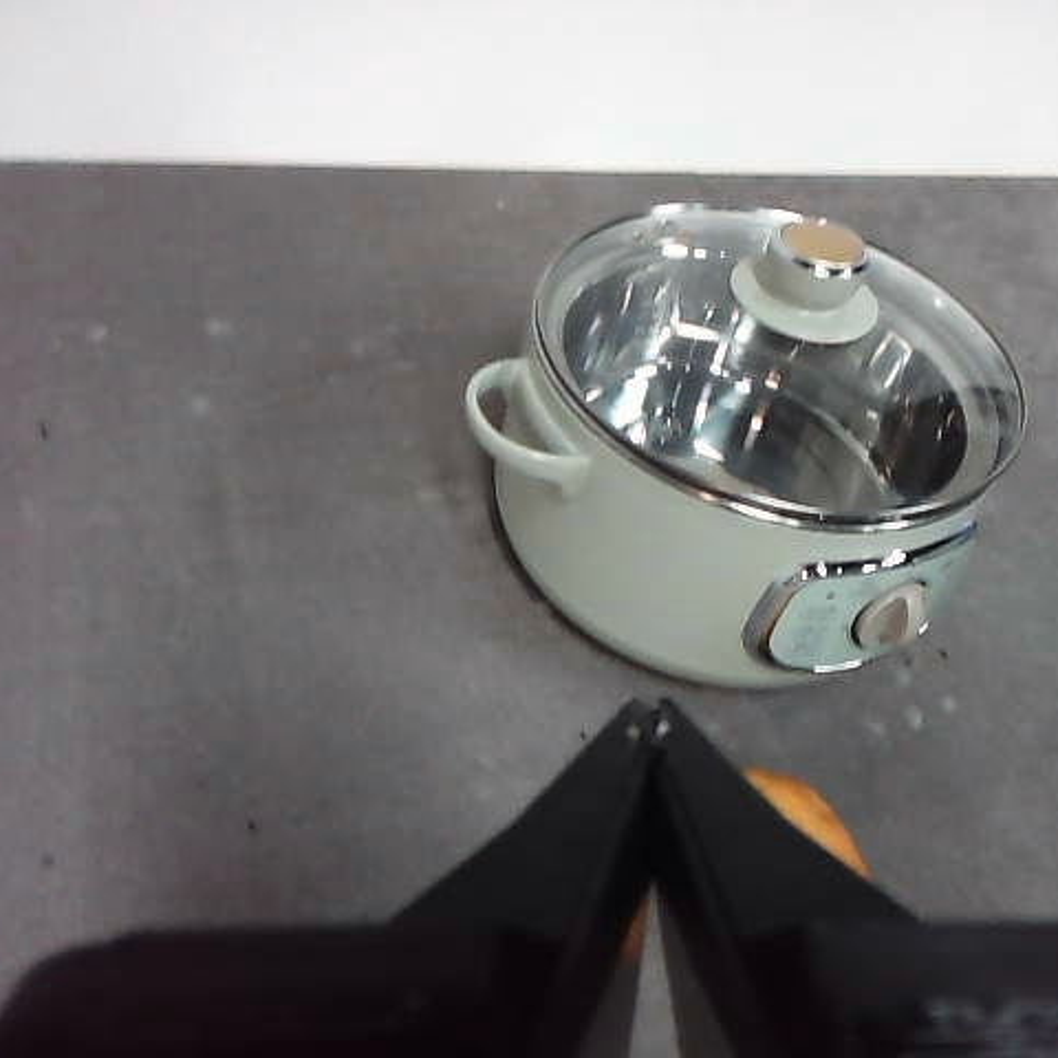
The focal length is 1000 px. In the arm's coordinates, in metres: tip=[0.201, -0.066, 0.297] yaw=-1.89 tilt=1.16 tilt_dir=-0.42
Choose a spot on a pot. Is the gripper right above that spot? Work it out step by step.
Pot: pixel (677, 563)
Where the gripper would land: below the image
Offset right in the image ≈ 0.055 m
Offset up in the image ≈ 0.217 m
Image right, in the arm's axes = (cos(yaw), sin(yaw)) = (cos(-1.89), sin(-1.89)) = (-0.314, -0.949)
Image up, in the arm's axes = (-sin(yaw), cos(yaw)) = (0.949, -0.314)
Move = offset right * image right + offset up * image up = 0.055 * (-0.314, -0.949) + 0.217 * (0.949, -0.314) = (0.189, -0.120) m
New position = tip + move = (0.201, -0.066) + (0.189, -0.120) = (0.390, -0.186) m
Length of the move = sqrt(0.189^2 + (-0.120)^2) = 0.224 m
Lined up (within 0.02 m)? 0.224 >= 0.02, so no
